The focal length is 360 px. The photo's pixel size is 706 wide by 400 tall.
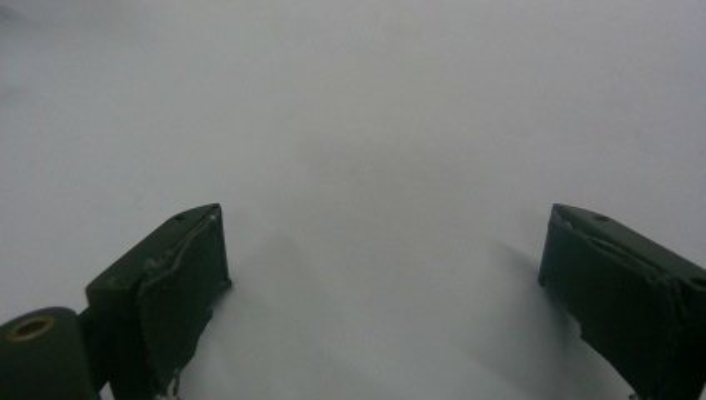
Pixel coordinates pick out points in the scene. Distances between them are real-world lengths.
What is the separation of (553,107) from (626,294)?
0.103m

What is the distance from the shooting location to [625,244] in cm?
6.6

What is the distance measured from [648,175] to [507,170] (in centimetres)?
4.8

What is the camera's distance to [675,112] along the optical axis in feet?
0.466

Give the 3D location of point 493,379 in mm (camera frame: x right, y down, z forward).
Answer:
(34, 43, 86)

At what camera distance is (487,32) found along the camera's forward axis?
0.178m

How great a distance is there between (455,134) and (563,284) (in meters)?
0.071

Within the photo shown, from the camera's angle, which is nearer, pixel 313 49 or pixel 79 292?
pixel 79 292

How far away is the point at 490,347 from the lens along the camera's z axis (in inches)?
3.54

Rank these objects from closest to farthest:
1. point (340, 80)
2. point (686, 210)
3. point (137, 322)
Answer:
point (137, 322) < point (686, 210) < point (340, 80)

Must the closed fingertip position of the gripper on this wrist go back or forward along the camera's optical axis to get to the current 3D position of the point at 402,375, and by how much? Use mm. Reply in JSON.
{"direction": "back", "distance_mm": 26}

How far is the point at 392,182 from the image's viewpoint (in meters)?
0.121

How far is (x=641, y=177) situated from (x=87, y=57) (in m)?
0.235

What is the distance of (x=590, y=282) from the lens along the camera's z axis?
7.1 centimetres

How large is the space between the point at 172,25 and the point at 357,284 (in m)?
0.169

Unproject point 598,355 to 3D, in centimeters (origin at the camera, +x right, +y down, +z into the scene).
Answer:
(6.1, 3.9, 8.9)

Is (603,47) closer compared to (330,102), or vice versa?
(330,102)

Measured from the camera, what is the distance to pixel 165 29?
0.599 feet

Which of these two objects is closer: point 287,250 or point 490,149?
point 287,250

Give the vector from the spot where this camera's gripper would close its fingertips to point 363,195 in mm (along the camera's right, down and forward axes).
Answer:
(-5, -8, 5)

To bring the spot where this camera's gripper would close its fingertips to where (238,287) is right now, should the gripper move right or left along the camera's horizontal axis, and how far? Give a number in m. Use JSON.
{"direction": "left", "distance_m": 0.040}

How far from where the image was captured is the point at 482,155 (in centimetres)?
12.8

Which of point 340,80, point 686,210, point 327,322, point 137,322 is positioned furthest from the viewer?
point 340,80

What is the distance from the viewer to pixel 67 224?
0.112 m

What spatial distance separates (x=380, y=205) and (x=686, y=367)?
7.7 centimetres

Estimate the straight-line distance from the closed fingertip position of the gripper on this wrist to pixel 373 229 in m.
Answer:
0.004

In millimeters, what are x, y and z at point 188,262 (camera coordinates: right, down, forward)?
(-31, 12, 69)
